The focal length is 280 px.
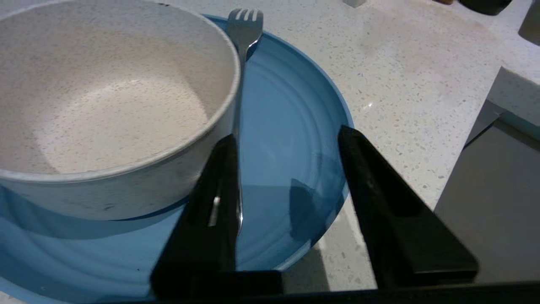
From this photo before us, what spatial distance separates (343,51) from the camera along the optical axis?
0.851ft

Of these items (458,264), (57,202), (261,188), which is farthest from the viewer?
(261,188)

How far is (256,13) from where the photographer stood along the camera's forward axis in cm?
23.3

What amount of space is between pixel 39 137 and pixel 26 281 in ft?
0.295

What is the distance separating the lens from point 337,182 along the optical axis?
15.1 centimetres

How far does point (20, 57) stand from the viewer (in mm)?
145

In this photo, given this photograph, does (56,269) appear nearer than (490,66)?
Yes

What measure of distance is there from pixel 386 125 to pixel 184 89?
0.498 feet

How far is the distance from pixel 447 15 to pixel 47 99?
1.381 ft

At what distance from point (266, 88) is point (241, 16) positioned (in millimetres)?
76

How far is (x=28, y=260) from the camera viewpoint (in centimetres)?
11.2

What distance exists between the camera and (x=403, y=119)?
214 mm

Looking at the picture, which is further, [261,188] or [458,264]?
[261,188]

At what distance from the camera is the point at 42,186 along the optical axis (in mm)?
92

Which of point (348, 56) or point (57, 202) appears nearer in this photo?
point (57, 202)

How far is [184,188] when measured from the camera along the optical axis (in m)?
0.134

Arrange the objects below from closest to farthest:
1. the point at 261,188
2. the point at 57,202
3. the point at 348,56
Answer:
the point at 57,202 < the point at 261,188 < the point at 348,56

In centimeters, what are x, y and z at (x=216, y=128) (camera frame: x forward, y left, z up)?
(12.5, 2.4, 1.3)

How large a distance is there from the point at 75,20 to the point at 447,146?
0.260m

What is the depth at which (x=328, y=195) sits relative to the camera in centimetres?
14.9

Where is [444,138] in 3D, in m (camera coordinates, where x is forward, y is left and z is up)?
(0.207, -0.135, 0.014)

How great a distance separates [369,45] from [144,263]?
0.881ft

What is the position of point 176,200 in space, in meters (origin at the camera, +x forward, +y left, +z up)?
(0.137, 0.046, -0.022)
